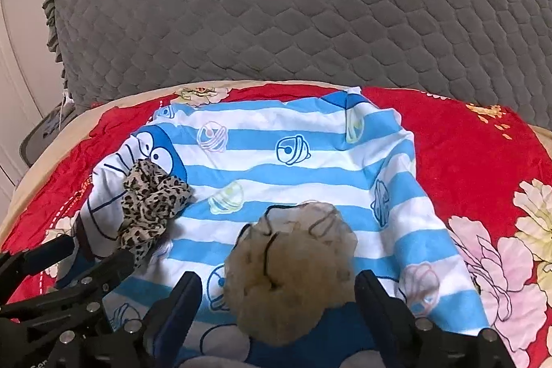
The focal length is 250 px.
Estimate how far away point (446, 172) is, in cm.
22.0
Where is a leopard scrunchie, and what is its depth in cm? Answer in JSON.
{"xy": [152, 205], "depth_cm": 18.6}
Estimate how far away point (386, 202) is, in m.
0.178
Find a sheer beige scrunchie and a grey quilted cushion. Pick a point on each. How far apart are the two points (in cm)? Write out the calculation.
Sheer beige scrunchie: pixel (291, 274), depth ≈ 13.6 cm
Grey quilted cushion: pixel (323, 5), depth ≈ 31.8 cm
Gap across the image ≈ 38.9 cm
Depth gap = 31.8 − 13.6 = 18.2 cm
Total distance = √(gap across the image² + depth gap²) = √(38.9² + 18.2²) = 42.9 cm
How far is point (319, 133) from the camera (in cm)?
23.8
